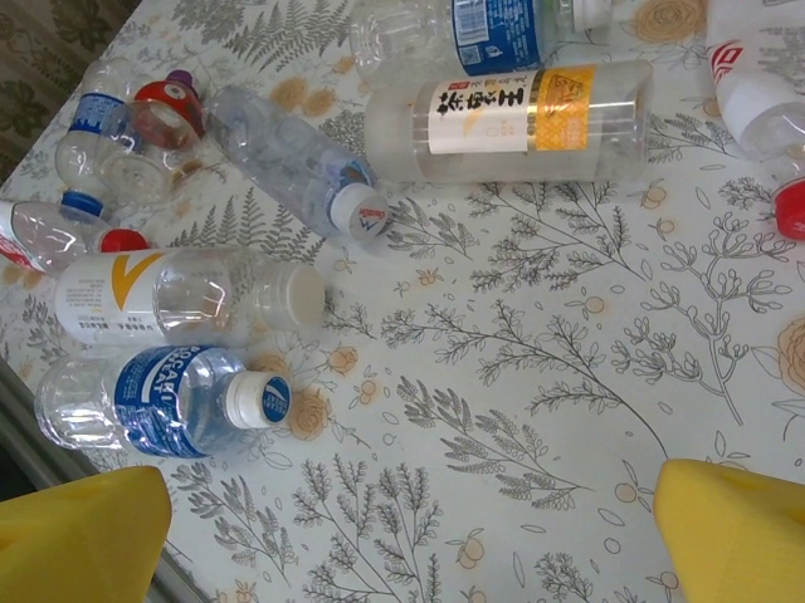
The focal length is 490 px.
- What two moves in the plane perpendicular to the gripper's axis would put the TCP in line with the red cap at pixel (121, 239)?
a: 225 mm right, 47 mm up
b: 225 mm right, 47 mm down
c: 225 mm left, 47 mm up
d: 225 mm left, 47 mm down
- d
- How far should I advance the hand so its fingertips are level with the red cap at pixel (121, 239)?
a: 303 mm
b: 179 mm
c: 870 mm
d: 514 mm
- a
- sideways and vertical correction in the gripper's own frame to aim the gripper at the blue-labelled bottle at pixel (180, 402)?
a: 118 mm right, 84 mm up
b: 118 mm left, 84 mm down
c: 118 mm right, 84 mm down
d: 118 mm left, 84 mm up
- b
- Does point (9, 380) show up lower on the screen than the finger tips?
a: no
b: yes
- a
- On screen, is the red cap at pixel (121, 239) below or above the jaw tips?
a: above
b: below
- a
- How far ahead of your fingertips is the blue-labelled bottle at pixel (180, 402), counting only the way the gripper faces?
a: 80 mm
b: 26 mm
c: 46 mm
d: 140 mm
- d
